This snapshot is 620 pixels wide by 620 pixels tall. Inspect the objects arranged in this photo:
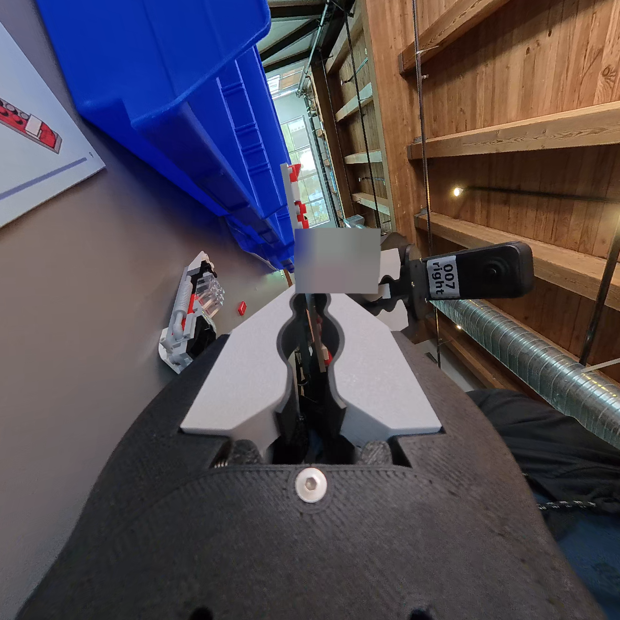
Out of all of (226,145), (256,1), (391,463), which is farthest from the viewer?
(226,145)

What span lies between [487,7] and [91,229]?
13.427 feet

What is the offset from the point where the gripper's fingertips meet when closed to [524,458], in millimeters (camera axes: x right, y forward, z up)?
(256, 159, -193)

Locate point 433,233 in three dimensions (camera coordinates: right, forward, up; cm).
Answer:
(228.0, 481.5, 141.4)

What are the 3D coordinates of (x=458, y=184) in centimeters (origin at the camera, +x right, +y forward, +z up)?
(226.5, 396.1, 191.0)

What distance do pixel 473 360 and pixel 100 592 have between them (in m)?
5.490

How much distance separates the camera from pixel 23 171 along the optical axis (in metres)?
0.091

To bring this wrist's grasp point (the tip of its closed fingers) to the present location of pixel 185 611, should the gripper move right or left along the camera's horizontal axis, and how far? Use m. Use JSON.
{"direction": "left", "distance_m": 0.018}

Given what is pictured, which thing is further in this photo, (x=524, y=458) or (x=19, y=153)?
(x=524, y=458)

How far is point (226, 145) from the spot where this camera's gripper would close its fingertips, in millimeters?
253

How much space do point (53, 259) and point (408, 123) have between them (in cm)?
558.1

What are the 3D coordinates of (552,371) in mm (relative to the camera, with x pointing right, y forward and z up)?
(2062, 2216, -521)

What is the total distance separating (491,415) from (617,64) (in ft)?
10.395

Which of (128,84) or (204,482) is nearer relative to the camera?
(204,482)

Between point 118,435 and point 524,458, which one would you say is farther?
point 524,458

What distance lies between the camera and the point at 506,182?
3.143m

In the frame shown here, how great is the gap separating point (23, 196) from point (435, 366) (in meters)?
0.147

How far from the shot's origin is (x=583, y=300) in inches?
106.58

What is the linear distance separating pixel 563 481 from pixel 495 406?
0.364ft

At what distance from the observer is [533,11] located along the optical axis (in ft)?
7.573

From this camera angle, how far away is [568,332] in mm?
2994

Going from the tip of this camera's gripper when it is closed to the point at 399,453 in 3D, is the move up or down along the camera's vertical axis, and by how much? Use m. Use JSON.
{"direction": "down", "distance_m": 0.049}

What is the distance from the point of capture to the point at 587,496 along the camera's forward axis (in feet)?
0.861

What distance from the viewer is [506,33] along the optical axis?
2.587m

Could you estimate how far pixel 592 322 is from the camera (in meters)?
2.055

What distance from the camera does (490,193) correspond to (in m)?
3.451

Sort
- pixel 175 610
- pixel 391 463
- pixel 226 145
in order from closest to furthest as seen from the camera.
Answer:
pixel 175 610, pixel 391 463, pixel 226 145
